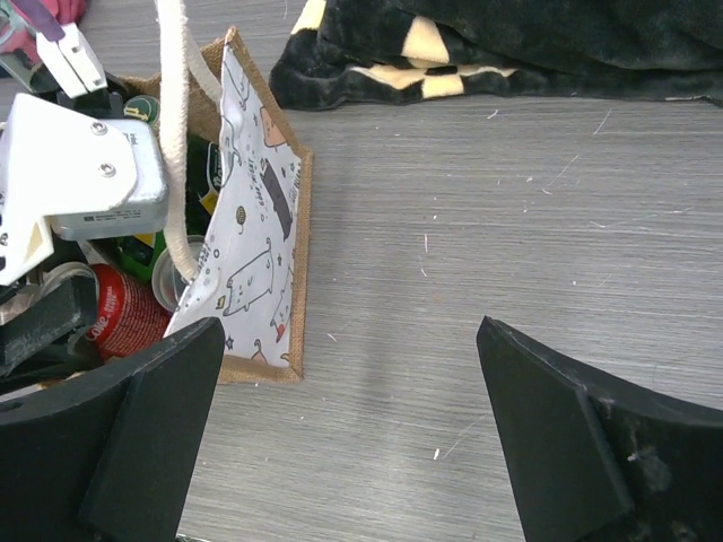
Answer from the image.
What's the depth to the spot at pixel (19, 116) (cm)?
Around 15.7 cm
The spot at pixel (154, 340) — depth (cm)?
Around 29.1 cm
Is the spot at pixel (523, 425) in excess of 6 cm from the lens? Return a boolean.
True
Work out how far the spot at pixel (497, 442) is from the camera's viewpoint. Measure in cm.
Around 33.3 cm
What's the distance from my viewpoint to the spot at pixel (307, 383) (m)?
Around 0.373 m
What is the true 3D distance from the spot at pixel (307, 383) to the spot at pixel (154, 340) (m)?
Around 0.133 m
